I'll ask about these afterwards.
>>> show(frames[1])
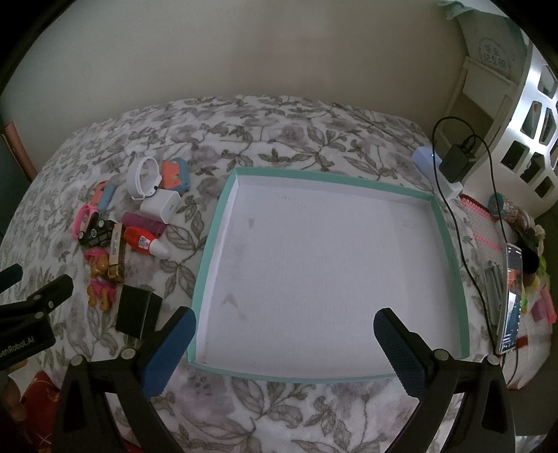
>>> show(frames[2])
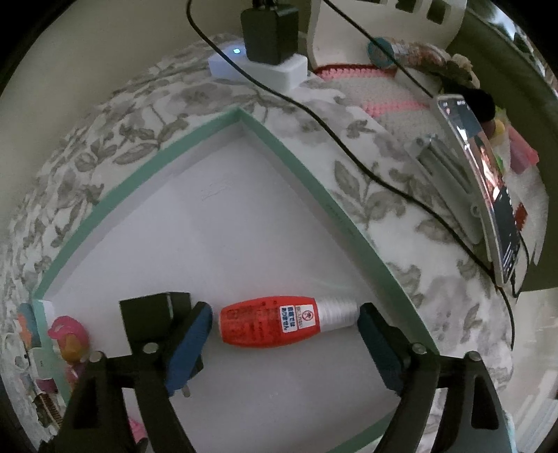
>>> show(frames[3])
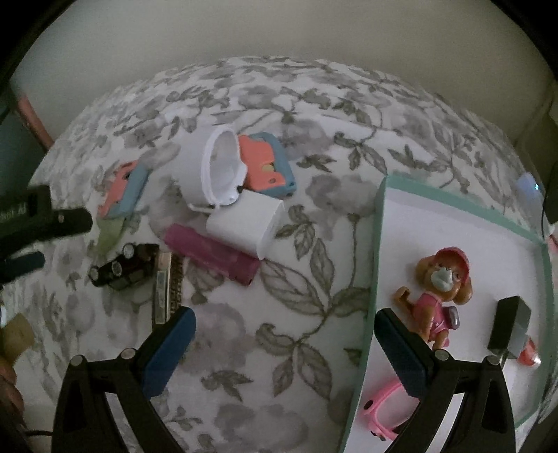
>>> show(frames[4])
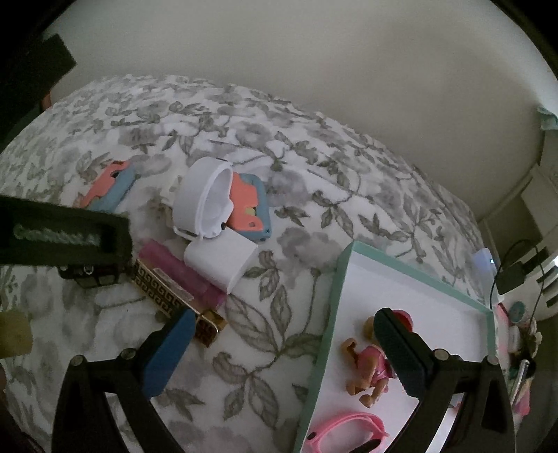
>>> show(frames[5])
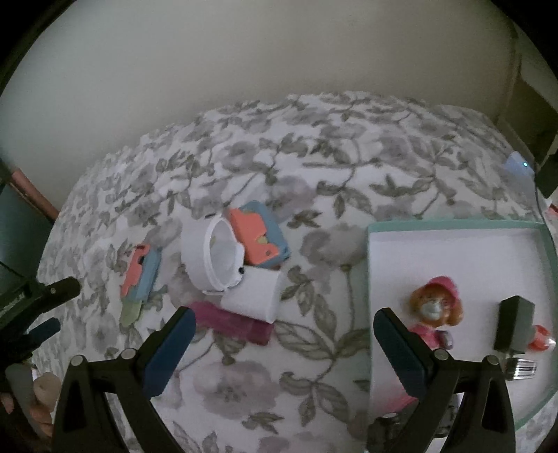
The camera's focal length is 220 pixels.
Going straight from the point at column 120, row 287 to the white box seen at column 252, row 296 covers 8.2 inches.
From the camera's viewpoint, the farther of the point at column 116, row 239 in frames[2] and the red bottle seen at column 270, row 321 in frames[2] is the point at column 116, row 239 in frames[2].
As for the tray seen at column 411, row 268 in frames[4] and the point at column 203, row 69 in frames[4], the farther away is the point at column 203, row 69 in frames[4].
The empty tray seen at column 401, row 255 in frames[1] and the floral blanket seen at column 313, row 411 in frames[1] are 8.0 inches apart.
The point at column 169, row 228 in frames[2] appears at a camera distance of 5.6 inches.
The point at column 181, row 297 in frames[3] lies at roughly 5.7 inches from the camera.
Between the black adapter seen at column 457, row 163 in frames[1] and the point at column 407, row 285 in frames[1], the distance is 9.4 inches.
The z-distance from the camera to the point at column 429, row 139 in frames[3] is 8.0 inches.
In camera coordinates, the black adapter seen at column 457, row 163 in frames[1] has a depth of 9.9 inches.
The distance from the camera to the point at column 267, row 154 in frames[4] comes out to 9.5 inches.
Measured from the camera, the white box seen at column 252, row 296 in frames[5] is 6.5 inches away.
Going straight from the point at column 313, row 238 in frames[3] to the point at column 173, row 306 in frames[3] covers 4.5 inches.
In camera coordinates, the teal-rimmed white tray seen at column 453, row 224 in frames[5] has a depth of 6.2 inches.
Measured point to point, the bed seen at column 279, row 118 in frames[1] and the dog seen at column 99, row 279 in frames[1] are 16.4 inches apart.
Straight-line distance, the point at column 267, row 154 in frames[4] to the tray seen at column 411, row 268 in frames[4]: 8.1 inches.
